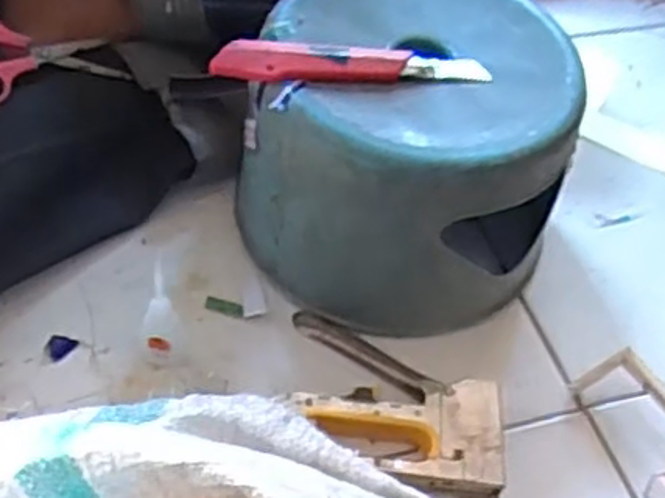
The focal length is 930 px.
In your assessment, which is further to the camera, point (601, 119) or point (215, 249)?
point (601, 119)

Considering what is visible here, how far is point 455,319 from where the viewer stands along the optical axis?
2.259ft

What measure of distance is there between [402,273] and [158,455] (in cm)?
25.4

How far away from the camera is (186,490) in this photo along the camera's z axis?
431 millimetres

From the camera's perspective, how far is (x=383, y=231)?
60.6cm

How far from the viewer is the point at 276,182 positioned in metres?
0.647

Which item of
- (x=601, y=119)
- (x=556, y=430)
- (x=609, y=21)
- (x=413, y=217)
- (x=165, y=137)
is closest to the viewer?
(x=413, y=217)

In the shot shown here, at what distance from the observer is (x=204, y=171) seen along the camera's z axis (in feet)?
2.406

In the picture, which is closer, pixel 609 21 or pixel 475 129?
pixel 475 129

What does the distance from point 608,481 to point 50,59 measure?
0.509 metres

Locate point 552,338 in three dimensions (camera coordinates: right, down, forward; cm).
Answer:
(16.9, 6.9, 72.6)

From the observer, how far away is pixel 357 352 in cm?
66.0

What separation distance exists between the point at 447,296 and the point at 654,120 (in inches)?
13.36

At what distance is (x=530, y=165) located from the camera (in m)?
0.603

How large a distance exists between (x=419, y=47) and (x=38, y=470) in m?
0.388

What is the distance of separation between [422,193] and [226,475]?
0.247 meters

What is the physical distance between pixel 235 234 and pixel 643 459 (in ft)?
1.107

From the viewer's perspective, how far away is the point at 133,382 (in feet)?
2.111

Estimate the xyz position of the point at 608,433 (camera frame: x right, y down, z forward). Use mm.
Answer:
(192, 129, 659)

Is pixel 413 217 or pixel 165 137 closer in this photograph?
pixel 413 217

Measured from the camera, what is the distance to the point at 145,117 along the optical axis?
28.19 inches

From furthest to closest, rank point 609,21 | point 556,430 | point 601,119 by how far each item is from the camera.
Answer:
point 609,21, point 601,119, point 556,430

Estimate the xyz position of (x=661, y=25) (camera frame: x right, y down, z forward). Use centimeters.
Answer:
(33.3, -22.7, 96.3)
